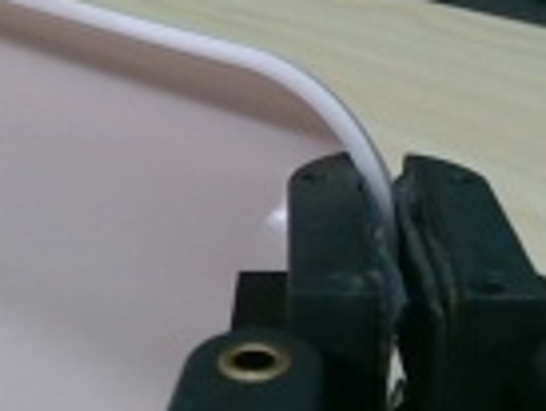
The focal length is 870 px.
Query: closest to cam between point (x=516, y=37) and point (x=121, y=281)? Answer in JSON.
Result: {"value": "point (x=121, y=281)"}
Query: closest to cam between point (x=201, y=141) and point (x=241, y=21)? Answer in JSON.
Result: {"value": "point (x=201, y=141)"}
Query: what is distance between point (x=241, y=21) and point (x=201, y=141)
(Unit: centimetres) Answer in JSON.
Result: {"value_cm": 31.7}
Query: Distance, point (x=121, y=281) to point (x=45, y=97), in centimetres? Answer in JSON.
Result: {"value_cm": 4.0}
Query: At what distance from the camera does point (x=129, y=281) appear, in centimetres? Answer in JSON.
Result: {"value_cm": 17.2}
